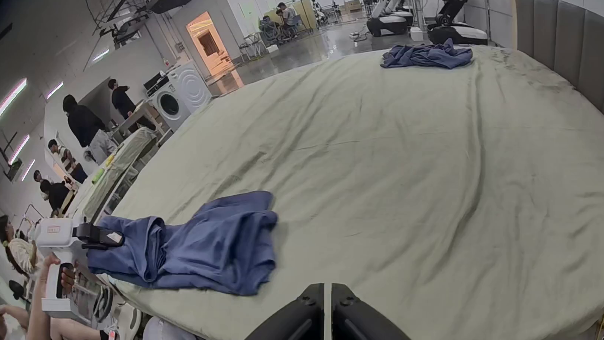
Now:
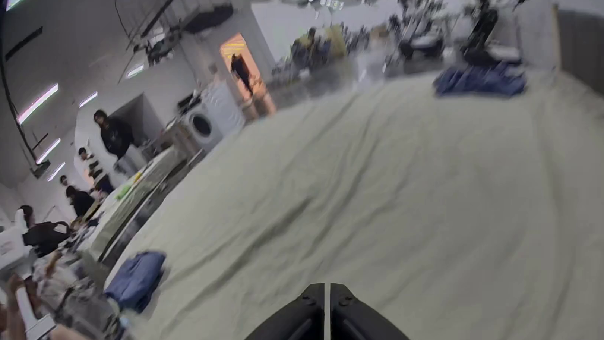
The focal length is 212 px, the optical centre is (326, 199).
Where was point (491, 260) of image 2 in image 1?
[396, 187]
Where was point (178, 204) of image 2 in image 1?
[151, 176]
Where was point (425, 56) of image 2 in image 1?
[393, 33]
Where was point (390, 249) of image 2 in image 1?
[316, 183]
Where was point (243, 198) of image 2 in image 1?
[208, 161]
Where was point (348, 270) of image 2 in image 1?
[284, 199]
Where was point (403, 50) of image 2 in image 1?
[370, 27]
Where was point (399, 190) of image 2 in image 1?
[330, 141]
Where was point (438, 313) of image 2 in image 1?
[348, 224]
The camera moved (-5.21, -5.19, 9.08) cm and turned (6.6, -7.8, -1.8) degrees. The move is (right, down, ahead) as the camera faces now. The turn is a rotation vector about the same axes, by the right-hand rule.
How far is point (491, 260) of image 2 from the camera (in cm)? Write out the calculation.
Same point in image 1: (396, 187)
Lens distortion: too large to triangulate
Depth ~ 19.7 cm
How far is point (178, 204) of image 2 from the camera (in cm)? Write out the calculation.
Same point in image 1: (151, 176)
Lens distortion: too large to triangulate
Depth ~ 67.8 cm
